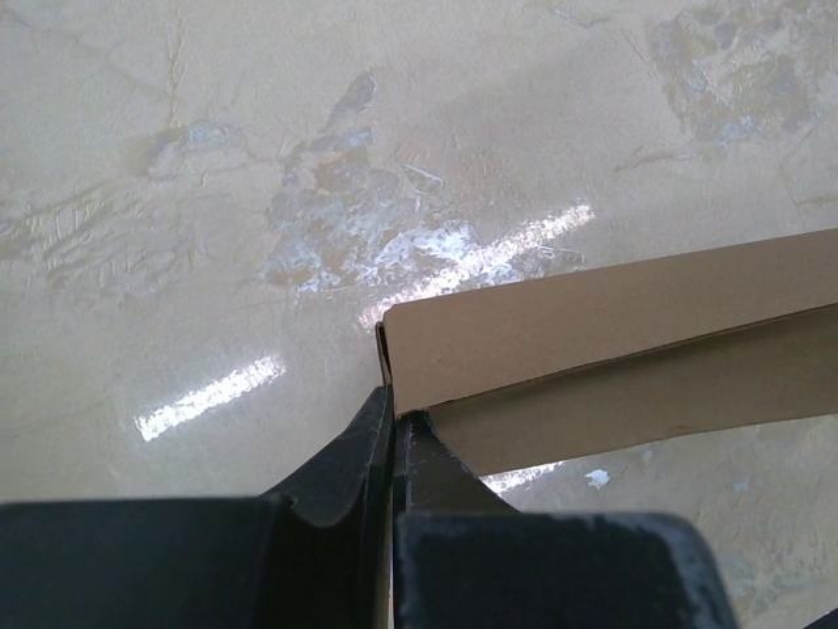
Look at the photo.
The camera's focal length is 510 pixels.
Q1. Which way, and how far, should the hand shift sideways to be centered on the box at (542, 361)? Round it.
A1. 0.04 metres right

